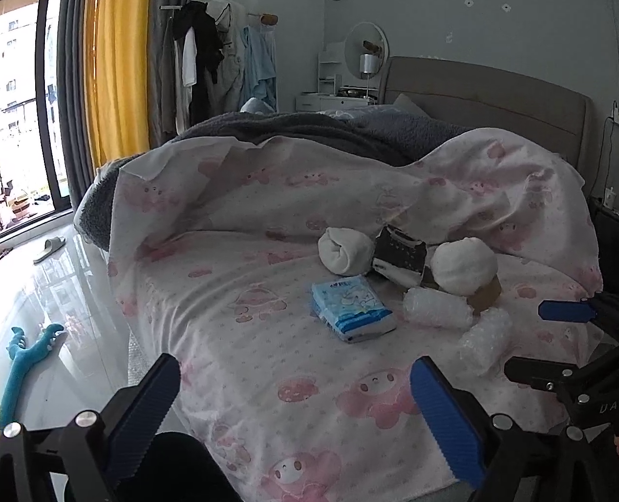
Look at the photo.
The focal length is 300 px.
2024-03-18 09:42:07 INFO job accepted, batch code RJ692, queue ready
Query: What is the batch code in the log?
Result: The batch code is RJ692.
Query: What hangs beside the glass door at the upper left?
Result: Yellow and grey curtains.
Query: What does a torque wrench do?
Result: It tightens a bolt or nut to a set amount of turning force.
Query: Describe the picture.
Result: Robot grippers reach toward a bed covered with a pink-patterned sheet, on which a blue and white packet, white rolled items and bubble-wrapped things are lying.
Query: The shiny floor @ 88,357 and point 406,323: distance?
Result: 0.904 m
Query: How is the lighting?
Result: The room is rather dim, while bright daylight comes in from the left.
